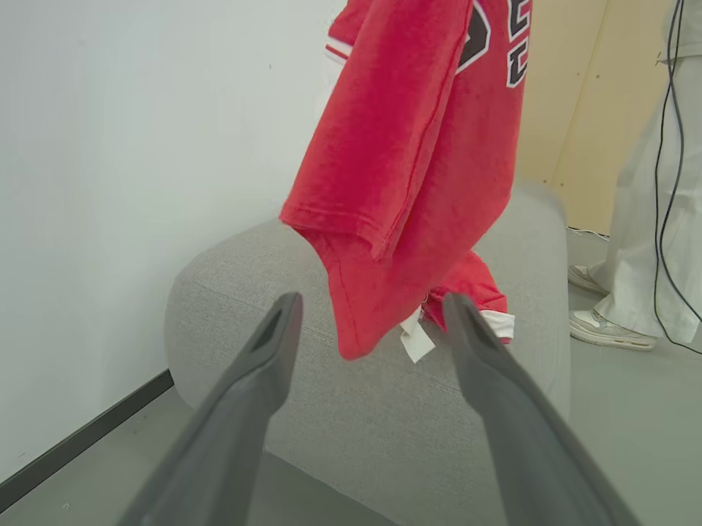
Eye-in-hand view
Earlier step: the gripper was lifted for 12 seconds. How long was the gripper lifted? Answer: The gripper was lifted for 12 seconds.
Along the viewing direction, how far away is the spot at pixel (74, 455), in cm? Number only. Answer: 58.3
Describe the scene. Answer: A piece of clothing with printed lettering hangs in front of a rounded, fabric-covered piece of furniture beside a plain wall. Two gripper fingers reach in from the bottom of the view. On the right, a person in light trousers and shoes stands near some dark cables.
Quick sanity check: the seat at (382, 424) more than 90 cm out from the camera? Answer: No
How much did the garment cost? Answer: I can't tell the garment's price from a photo.
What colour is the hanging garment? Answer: Red
